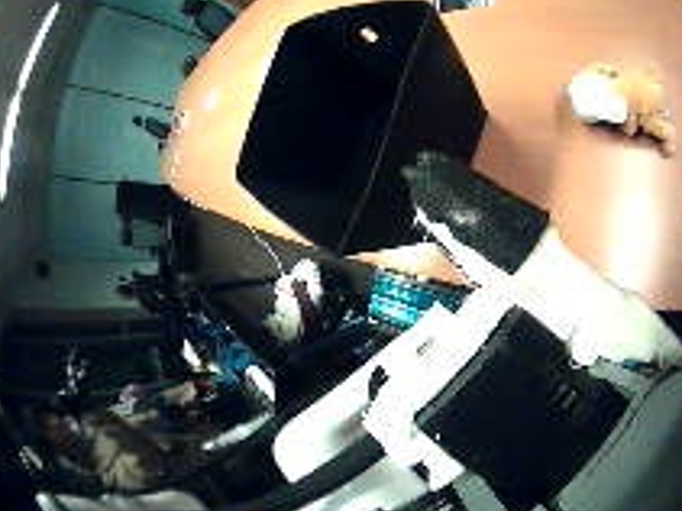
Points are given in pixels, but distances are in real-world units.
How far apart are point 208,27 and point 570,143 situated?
2918 millimetres

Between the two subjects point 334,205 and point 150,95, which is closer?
point 334,205

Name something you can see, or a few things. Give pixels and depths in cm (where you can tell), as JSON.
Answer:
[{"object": "round orange-brown table", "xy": [544, 21], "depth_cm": 22.4}, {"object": "black open container", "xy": [341, 124], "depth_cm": 45.6}, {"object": "small yellow-orange plush toy", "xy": [618, 101]}]

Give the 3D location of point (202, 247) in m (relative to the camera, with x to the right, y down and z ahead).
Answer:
(-2.322, -0.061, 3.805)

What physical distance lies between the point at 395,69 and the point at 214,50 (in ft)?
7.568

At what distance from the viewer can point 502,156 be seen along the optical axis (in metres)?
0.351

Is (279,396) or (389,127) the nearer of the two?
(389,127)

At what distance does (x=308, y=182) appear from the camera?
1.576ft

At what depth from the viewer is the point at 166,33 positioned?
3145mm

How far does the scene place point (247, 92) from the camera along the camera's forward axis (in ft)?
3.252

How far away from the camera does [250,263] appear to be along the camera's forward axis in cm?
268.0

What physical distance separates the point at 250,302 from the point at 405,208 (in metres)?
2.811

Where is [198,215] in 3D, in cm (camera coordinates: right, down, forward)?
(-249.1, -61.6, 389.1)

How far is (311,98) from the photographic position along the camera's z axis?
1.280 feet

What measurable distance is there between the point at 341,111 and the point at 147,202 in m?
4.847

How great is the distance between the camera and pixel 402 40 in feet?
0.791

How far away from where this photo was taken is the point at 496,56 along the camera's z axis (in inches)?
12.38

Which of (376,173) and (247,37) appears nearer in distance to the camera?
(376,173)
